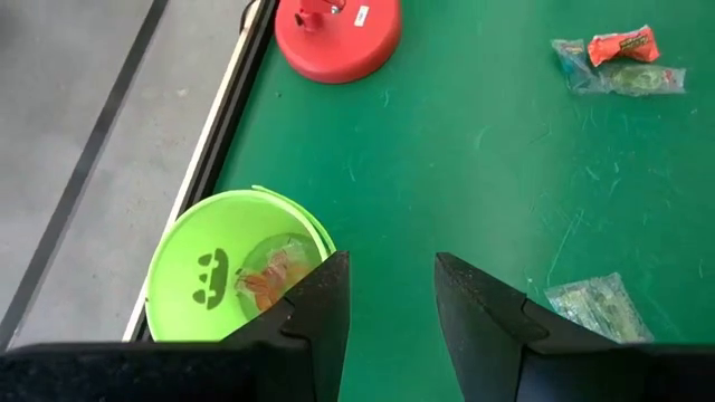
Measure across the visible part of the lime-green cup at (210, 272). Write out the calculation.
Physical size ~ 14.4 cm
Endpoints: (148, 322), (296, 203)
Size in the image = sqrt((296 - 148)**2 + (322 - 203)**2) = 190 px
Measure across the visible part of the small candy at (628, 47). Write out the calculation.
Physical size ~ 6.7 cm
Endpoints: (590, 56), (654, 42)
Size in the image = sqrt((654 - 590)**2 + (56 - 42)**2) = 66 px
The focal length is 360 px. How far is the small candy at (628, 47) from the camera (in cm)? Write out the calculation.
Depth = focal length * physical size / size in the image = 360 * 6.7 / 66 = 36.5 cm
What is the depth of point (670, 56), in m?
0.37
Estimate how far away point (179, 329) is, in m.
0.29
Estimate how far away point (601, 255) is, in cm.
34.2
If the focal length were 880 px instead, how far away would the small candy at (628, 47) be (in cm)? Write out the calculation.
Depth = focal length * physical size / size in the image = 880 * 6.7 / 66 = 89.3 cm
